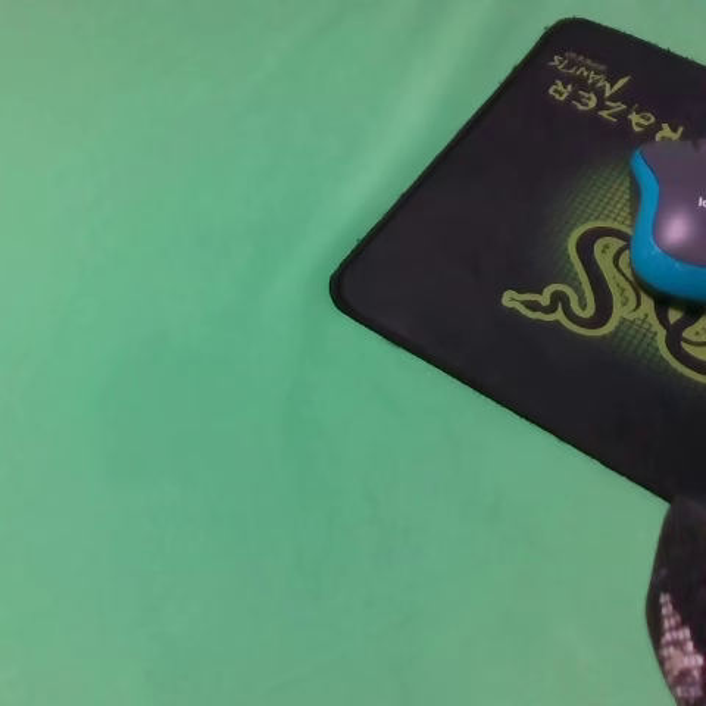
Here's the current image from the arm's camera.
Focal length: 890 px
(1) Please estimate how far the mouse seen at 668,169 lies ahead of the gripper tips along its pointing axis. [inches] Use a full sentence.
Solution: Along the tool axis, the mouse seen at 668,169 sits beyond the tool tip by 12.4 inches.
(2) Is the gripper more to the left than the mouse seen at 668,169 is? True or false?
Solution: True
